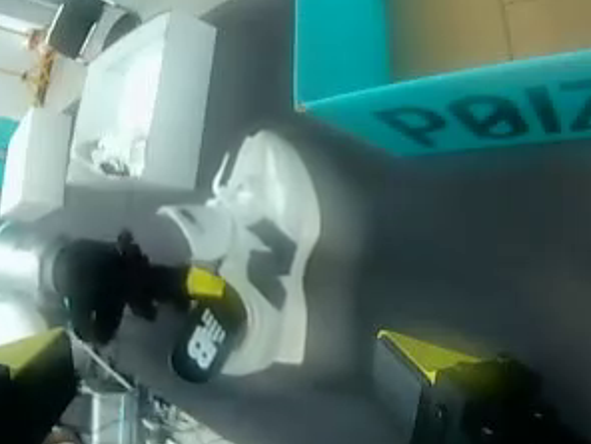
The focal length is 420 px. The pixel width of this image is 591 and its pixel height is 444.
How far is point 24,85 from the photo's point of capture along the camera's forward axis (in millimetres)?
3817

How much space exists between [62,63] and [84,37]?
271.7cm

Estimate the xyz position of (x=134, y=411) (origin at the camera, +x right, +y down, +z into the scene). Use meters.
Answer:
(-0.814, 1.031, 1.980)

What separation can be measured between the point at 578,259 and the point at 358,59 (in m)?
0.274

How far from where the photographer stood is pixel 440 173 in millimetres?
395

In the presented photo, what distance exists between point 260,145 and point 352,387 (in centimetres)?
29.3

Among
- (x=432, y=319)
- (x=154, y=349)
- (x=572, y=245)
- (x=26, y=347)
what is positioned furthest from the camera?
(x=154, y=349)

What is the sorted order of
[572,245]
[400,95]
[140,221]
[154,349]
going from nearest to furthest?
[400,95], [572,245], [154,349], [140,221]

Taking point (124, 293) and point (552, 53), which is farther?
point (124, 293)

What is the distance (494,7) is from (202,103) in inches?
18.52

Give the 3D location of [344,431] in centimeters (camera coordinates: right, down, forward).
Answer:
(6.1, 23.2, 43.0)

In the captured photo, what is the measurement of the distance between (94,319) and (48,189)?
0.929 meters

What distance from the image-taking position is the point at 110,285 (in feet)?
1.345

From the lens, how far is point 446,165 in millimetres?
391

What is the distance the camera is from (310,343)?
478 mm

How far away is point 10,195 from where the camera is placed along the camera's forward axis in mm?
1156

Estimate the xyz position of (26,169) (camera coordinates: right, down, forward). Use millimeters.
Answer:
(-798, -147, 1070)

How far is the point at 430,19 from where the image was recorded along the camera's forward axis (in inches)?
15.62

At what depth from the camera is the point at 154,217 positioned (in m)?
0.739

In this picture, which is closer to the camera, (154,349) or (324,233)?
(324,233)

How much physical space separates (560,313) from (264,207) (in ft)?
1.051

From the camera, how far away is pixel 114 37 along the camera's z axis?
1557 millimetres
